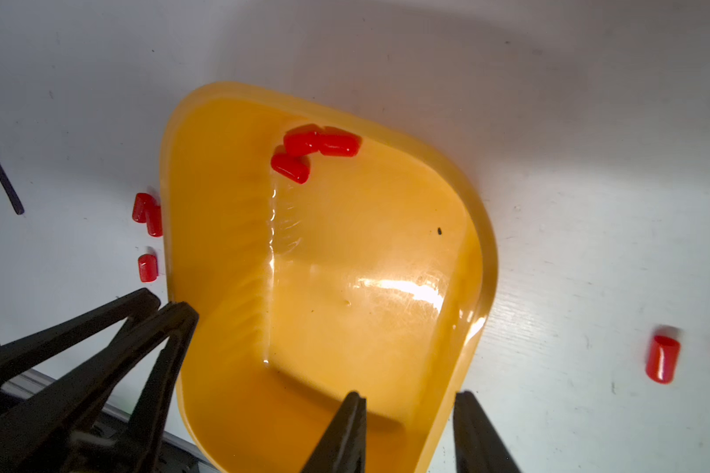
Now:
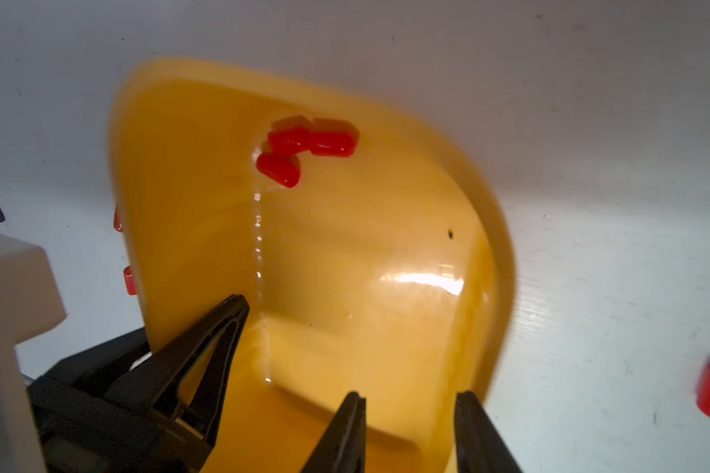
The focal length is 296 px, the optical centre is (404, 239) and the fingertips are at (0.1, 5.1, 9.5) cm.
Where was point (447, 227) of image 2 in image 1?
[437, 224]
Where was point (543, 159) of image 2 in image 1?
[513, 159]
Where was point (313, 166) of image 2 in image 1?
[322, 165]
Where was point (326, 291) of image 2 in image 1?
[327, 279]
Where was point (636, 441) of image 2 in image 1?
[597, 409]
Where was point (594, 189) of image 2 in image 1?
[554, 185]
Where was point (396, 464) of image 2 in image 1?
[383, 444]
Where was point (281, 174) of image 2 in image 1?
[294, 172]
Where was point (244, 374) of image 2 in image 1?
[243, 355]
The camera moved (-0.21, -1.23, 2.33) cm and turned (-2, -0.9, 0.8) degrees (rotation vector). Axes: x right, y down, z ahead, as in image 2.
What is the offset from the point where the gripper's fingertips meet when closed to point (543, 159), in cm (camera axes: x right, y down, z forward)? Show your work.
Match in image 1: (513, 159)
Lens distortion: small
Without the rotation = (513, 159) rotated by (2, 0.9, -0.8) degrees = (518, 146)
Shift in x = 518 − 543 = -25 px
Pixels from centre = 518 − 404 = 114 px
Depth = (focal length × move right − pixels from centre × move ahead) ÷ shift = (296 × (-0.21) − 114 × 2.33) ÷ (-25) = (-62.16 − 265.62) ÷ (-25) = -327.78 ÷ (-25) = 13.1 cm
Right of the camera ≈ 6.2 cm
Down from the camera ≈ -3.3 cm
Offset = (right, down, depth) − fingertips = (6.2, -3.3, 13.1) − (0.1, 5.1, 9.5) = (6.1, -8.4, 3.6) cm
Between the fingers? no
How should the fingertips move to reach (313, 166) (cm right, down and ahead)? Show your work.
Match in image 1: (322, 165)
Lens distortion: small, but non-square pixels can throw off triangulation
Depth ≈ 16.1 cm
Right of the camera ≈ -5.0 cm
Down from the camera ≈ -3.7 cm
Offset = (right, down, depth) − fingertips = (-5.0, -3.7, 16.1) − (0.1, 5.1, 9.5) = (-5.1, -8.8, 6.6) cm
Between the fingers? no
